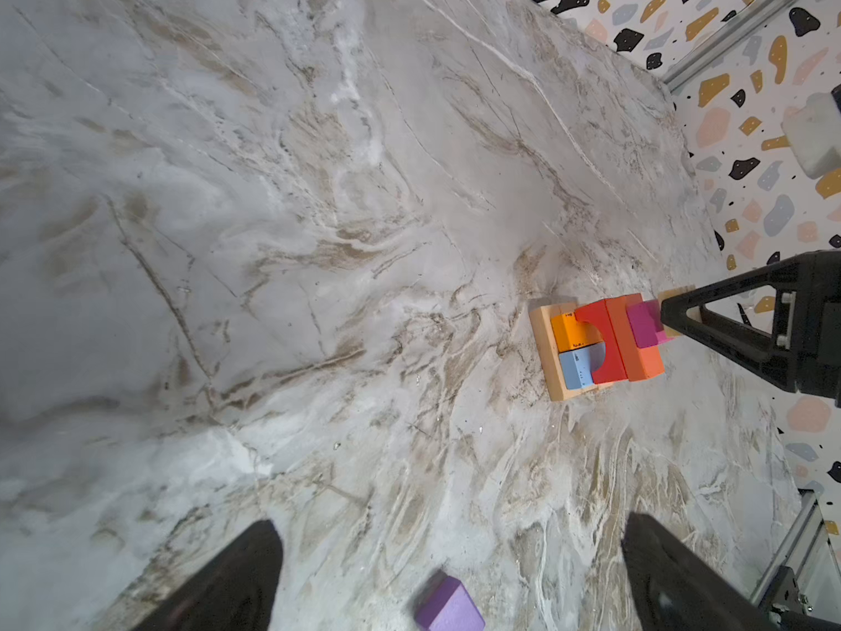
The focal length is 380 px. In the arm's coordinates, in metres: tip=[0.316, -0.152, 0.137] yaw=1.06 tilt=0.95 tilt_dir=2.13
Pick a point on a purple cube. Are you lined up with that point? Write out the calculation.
Purple cube: at (450, 613)
Going straight down, the gripper lands at: (312, 505)
Gap right in the image ≈ 0.079 m
Gap up in the image ≈ -0.054 m
Image right, in the arm's axes = (cos(yaw), sin(yaw)) = (cos(1.06), sin(1.06)) = (0.489, 0.872)
Image up, in the arm's axes = (-sin(yaw), cos(yaw)) = (-0.872, 0.489)
Move = gap right × image right + gap up × image up = 0.079 × (0.489, 0.872) + (-0.054) × (-0.872, 0.489) = (0.086, 0.042) m
New position = tip + move = (0.316, -0.152) + (0.086, 0.042) = (0.402, -0.110) m
Length of the move = √(0.086² + 0.042²) = 0.096 m
Lined up (within 0.02 m)? 0.096 ≥ 0.02, so no
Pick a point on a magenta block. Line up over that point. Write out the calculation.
Magenta block: at (642, 324)
Going straight down, the gripper lands at: (312, 505)
Gap right in the image ≈ 0.196 m
Gap up in the image ≈ 0.106 m
Image right, in the arm's axes = (cos(yaw), sin(yaw)) = (cos(1.06), sin(1.06)) = (0.489, 0.872)
Image up, in the arm's axes = (-sin(yaw), cos(yaw)) = (-0.872, 0.489)
Move = gap right × image right + gap up × image up = 0.196 × (0.489, 0.872) + 0.106 × (-0.872, 0.489) = (0.003, 0.223) m
New position = tip + move = (0.316, -0.152) + (0.003, 0.223) = (0.319, 0.071) m
Length of the move = √(0.003² + 0.223²) = 0.223 m
Already lined up (within 0.02 m)? 0.223 ≥ 0.02, so no
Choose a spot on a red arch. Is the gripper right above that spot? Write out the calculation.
Red arch: at (614, 341)
Going straight down, the gripper lands at: (312, 505)
Gap right in the image ≈ 0.198 m
Gap up in the image ≈ 0.101 m
Image right, in the arm's axes = (cos(yaw), sin(yaw)) = (cos(1.06), sin(1.06)) = (0.489, 0.872)
Image up, in the arm's axes = (-sin(yaw), cos(yaw)) = (-0.872, 0.489)
Move = gap right × image right + gap up × image up = 0.198 × (0.489, 0.872) + 0.101 × (-0.872, 0.489) = (0.009, 0.222) m
New position = tip + move = (0.316, -0.152) + (0.009, 0.222) = (0.325, 0.070) m
Length of the move = √(0.009² + 0.222²) = 0.222 m
Lined up (within 0.02 m)? 0.222 ≥ 0.02, so no
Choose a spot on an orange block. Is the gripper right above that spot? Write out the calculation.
Orange block: at (567, 332)
Going straight down, the gripper lands at: (312, 505)
Gap right in the image ≈ 0.182 m
Gap up in the image ≈ 0.113 m
Image right, in the arm's axes = (cos(yaw), sin(yaw)) = (cos(1.06), sin(1.06)) = (0.489, 0.872)
Image up, in the arm's axes = (-sin(yaw), cos(yaw)) = (-0.872, 0.489)
Move = gap right × image right + gap up × image up = 0.182 × (0.489, 0.872) + 0.113 × (-0.872, 0.489) = (-0.010, 0.214) m
New position = tip + move = (0.316, -0.152) + (-0.010, 0.214) = (0.306, 0.062) m
Length of the move = √((-0.010)² + 0.214²) = 0.214 m
Lined up (within 0.02 m)? 0.214 ≥ 0.02, so no
